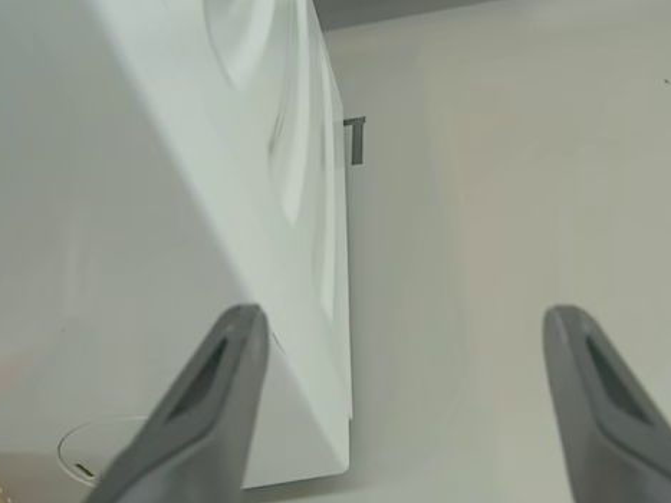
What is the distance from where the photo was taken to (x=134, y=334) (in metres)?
0.33

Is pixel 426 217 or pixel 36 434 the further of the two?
pixel 426 217

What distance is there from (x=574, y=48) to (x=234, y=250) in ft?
1.93

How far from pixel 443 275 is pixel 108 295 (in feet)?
1.05

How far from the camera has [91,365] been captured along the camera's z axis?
347mm

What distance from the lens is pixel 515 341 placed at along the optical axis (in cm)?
50.9

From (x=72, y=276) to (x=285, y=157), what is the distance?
16.8 centimetres

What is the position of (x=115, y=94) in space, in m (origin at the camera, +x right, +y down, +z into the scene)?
(-0.075, -0.053, 0.249)

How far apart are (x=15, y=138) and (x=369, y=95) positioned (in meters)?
0.56

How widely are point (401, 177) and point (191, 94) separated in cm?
40.5

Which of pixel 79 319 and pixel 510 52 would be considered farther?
pixel 510 52

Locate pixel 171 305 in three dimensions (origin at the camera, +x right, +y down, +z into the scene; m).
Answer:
(-0.075, 0.025, 0.321)

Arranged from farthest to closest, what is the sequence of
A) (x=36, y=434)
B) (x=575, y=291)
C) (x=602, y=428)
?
1. (x=575, y=291)
2. (x=36, y=434)
3. (x=602, y=428)

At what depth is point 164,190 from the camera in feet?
0.91

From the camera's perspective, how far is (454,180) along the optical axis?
25.80 inches

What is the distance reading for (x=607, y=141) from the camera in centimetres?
64.3

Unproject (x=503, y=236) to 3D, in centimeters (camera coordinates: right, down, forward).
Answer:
(14.0, -1.3, 58.9)

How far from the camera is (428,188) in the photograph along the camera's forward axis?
2.149ft

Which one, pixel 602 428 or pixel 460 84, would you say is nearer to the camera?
pixel 602 428

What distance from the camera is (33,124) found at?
0.841ft

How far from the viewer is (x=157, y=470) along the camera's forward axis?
77 millimetres

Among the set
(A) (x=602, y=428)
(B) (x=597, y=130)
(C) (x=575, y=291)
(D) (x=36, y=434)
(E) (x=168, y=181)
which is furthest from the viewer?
(B) (x=597, y=130)

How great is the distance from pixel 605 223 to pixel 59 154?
1.455ft
